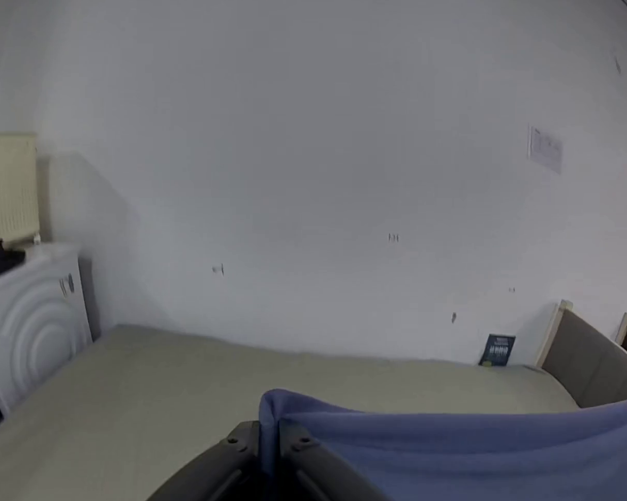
A straight line from the surface at (311, 65) to the surface at (479, 233) would be 35 inches long.
In this image, the depth of the surface at (474, 252) is roughly 43 inches.
The surface at (228, 235) sits 43 inches from the camera.
From the viewpoint of this photo, the surface at (311, 65) is 38 inches away.
The distance from the camera to the surface at (479, 233) exceeds that to the surface at (44, 370) by 16 inches.
In the comparison between the surface at (61, 300) and the surface at (499, 368), the closer to the camera is the surface at (61, 300).
